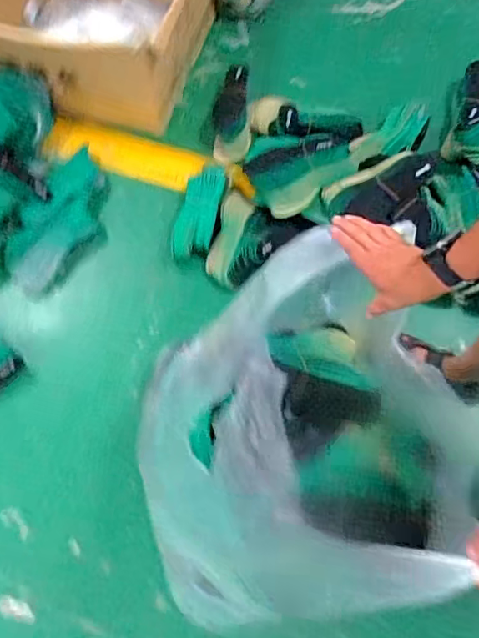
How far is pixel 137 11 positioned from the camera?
1724 millimetres

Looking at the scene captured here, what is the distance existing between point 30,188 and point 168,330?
1.864ft

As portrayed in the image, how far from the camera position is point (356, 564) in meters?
0.661

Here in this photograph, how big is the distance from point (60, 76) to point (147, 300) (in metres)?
0.743

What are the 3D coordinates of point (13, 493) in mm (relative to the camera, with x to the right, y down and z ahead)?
(-528, 394, 1223)

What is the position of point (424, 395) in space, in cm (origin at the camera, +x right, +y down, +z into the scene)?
(41.5, 16.2, 124.7)

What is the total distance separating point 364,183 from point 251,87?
24.72 inches

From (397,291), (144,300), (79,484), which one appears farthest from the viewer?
(144,300)

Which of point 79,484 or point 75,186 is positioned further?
point 75,186

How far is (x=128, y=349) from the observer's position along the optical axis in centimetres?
137.1

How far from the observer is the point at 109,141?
5.194ft

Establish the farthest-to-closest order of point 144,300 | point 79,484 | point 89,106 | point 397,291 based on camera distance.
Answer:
point 89,106 > point 144,300 > point 79,484 > point 397,291

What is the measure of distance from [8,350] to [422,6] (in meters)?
1.661

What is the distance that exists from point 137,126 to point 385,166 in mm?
801

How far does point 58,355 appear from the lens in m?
1.356

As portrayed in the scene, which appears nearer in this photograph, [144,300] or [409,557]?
[409,557]

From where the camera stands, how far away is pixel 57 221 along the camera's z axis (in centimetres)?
141.2

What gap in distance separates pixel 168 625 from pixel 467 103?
148.5 cm

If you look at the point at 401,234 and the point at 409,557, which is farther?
the point at 401,234

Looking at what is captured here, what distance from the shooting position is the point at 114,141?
1.597 m

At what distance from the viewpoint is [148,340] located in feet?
4.509

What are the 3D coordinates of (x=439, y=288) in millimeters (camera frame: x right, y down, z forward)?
(245, -45, 664)

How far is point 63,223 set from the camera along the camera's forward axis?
1415 mm
